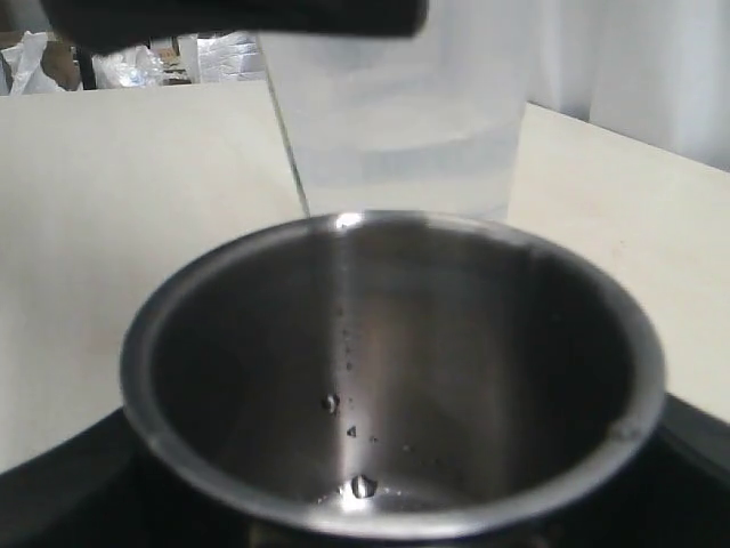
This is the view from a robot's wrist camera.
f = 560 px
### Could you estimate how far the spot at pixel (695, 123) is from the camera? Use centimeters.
40.3

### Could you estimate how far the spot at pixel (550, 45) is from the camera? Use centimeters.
50.2

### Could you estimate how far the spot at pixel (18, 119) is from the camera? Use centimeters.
42.8

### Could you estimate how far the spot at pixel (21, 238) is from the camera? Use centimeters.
26.7

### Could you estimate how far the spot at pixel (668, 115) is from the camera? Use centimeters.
41.5

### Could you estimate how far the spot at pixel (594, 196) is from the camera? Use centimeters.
33.8

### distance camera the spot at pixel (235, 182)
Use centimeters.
33.6

